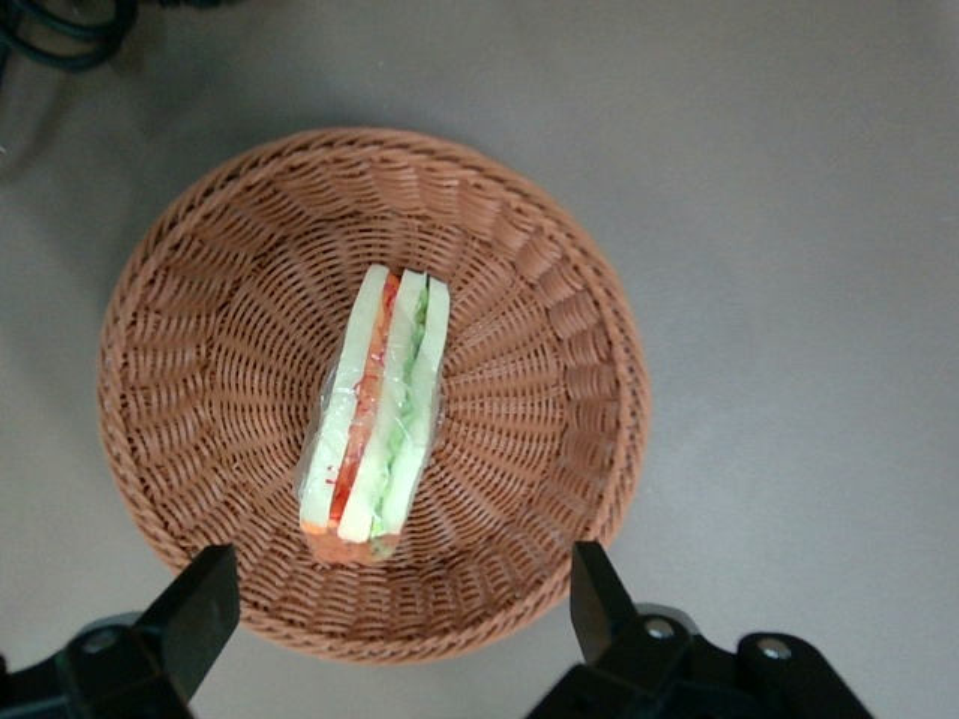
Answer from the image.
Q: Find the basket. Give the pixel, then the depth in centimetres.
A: (517,390), 34.3 centimeters
